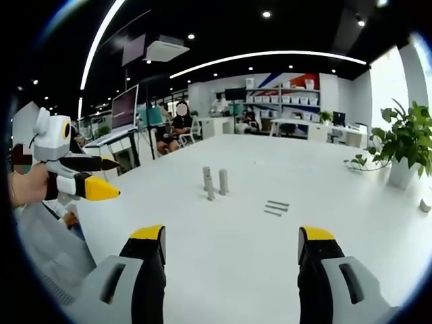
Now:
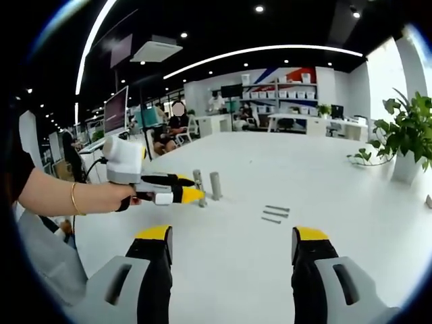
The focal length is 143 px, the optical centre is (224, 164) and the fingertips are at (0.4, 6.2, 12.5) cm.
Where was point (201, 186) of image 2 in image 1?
[210, 181]
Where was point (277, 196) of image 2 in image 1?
[278, 193]
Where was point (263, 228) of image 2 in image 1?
[266, 221]
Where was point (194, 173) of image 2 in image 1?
[203, 170]
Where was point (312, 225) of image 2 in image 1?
[315, 223]
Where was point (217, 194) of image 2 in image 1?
[224, 189]
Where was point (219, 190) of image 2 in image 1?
[226, 186]
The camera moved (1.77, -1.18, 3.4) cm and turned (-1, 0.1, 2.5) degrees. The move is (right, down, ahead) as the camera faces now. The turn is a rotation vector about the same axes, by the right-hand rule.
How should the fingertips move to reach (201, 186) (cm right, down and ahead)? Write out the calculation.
Same point in image 1: (210, 181)
Lens distortion: small
Without the rotation = (210, 181) rotated by (1, -0.1, -2.5) degrees = (210, 179)
Disparity in x = 210 - 201 = 9 px, too small to triangulate
Depth by eye ≈ 34.1 cm
Right of the camera ≈ -5.7 cm
Down from the camera ≈ 5.3 cm
From the fingertips = (right, down, depth) - fingertips = (-5.7, 5.3, 34.1) - (0.4, 6.2, 12.5) = (-6.1, -0.9, 21.6) cm
Is that point where the fingertips would close? no
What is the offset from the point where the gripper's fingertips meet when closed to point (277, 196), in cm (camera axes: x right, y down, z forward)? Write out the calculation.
Same point in image 1: (278, 193)
Lens distortion: small
Without the rotation = (278, 193) rotated by (1, -0.1, -2.5) degrees = (279, 188)
Disparity in y = 188 - 196 = -8 px, too small to triangulate
Depth by eye ≈ 31.5 cm
Right of the camera ≈ 12.4 cm
Down from the camera ≈ 7.4 cm
From the fingertips = (right, down, depth) - fingertips = (12.4, 7.4, 31.5) - (0.4, 6.2, 12.5) = (12.0, 1.2, 19.0) cm
Is that point where the fingertips would close? no
